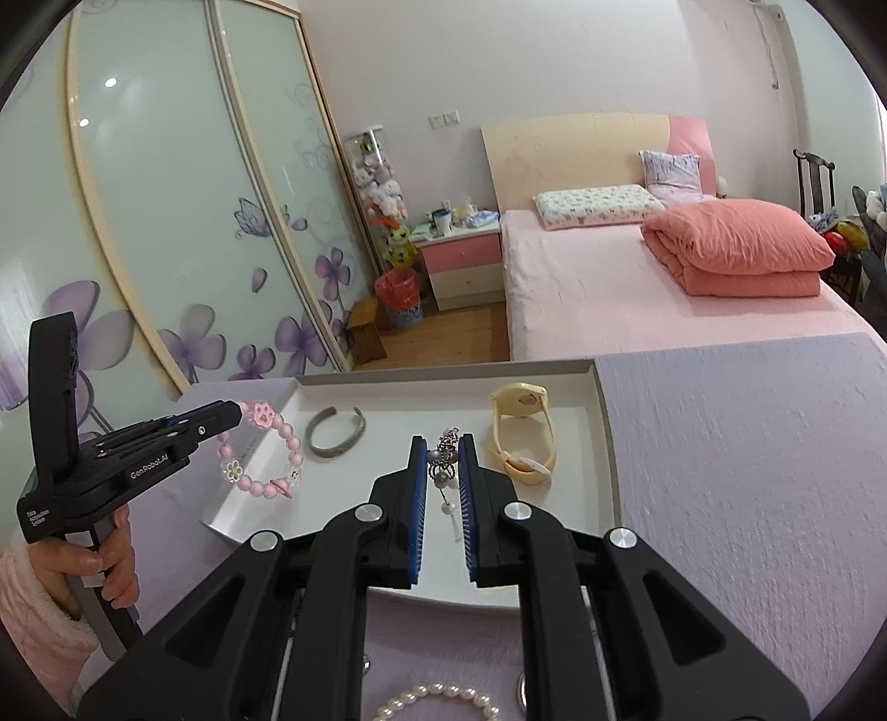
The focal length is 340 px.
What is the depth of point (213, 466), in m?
0.33
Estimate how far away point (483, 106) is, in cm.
158.6
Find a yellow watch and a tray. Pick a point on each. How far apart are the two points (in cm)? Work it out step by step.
Yellow watch: pixel (519, 399), depth ≈ 27.1 cm
Tray: pixel (402, 404), depth ≈ 34.0 cm
Offset in the image plane ≈ 10.3 cm
Depth offset = 34.0 - 27.1 = 6.9 cm
Straight-line distance = √(offset in the image plane² + depth offset²) = √(10.3² + 6.9²) = 12.4 cm
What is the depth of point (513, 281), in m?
1.23
